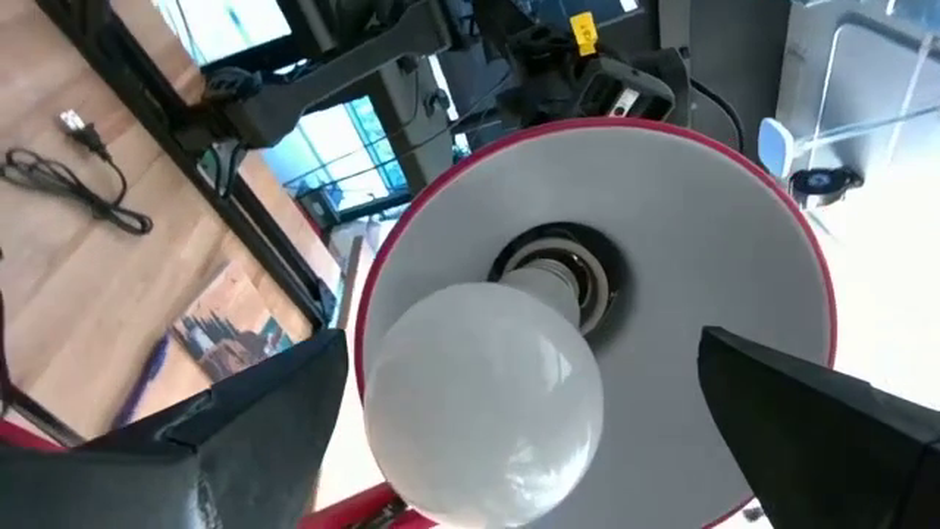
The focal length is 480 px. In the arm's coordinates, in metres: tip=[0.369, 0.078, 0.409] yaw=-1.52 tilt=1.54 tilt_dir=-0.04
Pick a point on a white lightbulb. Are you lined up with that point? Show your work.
White lightbulb: at (485, 387)
Going straight down, the gripper lands: left of the picture
Offset right in the picture: about -0.009 m (measured parallel to the ground, though from here the point appears right of the landing spot)
Offset up in the picture: about -0.022 m
Picture right, in the arm's axes = (cos(yaw), sin(yaw)) = (cos(-1.52), sin(-1.52)) = (0.051, -0.999)
Picture up, in the arm's axes = (-sin(yaw), cos(yaw)) = (0.999, 0.051)
Move = offset right * picture right + offset up * picture up = -0.009 * (0.051, -0.999) + (-0.022) * (0.999, 0.051) = (-0.022, 0.008) m
New position = tip + move = (0.369, 0.078) + (-0.022, 0.008) = (0.347, 0.086) m
Length of the move = sqrt((-0.022)^2 + 0.008^2) = 0.023 m
Lined up (within 0.02 m)? 0.023 >= 0.02, so no
